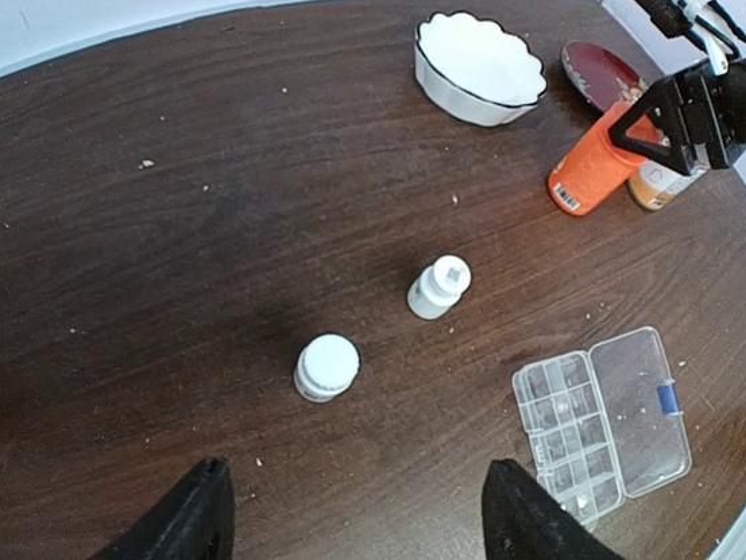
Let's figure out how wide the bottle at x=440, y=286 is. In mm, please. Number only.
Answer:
29
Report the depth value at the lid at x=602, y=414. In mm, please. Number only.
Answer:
302
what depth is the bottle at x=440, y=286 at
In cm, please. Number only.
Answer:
27.8
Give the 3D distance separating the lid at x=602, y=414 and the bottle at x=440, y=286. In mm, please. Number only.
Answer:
176
